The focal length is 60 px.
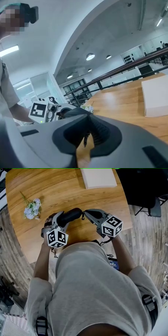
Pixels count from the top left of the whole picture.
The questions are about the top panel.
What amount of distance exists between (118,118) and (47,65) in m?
3.213

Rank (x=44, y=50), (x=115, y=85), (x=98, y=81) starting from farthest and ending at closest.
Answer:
(x=44, y=50), (x=98, y=81), (x=115, y=85)

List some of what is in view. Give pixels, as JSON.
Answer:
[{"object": "case", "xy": [166, 94]}]

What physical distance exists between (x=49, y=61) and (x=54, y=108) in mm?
3017

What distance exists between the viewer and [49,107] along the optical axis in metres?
0.183

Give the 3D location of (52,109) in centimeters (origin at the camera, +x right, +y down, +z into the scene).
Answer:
(-12.2, 9.5, 18.6)

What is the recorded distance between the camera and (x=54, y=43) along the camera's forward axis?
1615mm

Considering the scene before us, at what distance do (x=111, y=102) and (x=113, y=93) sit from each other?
19.1cm

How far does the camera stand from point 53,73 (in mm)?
2575

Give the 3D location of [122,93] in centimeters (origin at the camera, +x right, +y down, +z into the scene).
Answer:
(37.8, 9.0, 47.9)

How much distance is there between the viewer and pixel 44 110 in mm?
168

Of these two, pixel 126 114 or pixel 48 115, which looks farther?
pixel 126 114

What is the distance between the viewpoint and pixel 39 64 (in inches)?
88.60

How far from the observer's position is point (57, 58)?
189.5 centimetres

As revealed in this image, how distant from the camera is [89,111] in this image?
1.367 ft

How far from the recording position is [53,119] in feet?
0.566

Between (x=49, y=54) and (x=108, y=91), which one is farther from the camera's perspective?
(x=49, y=54)

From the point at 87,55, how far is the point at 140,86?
2925 millimetres
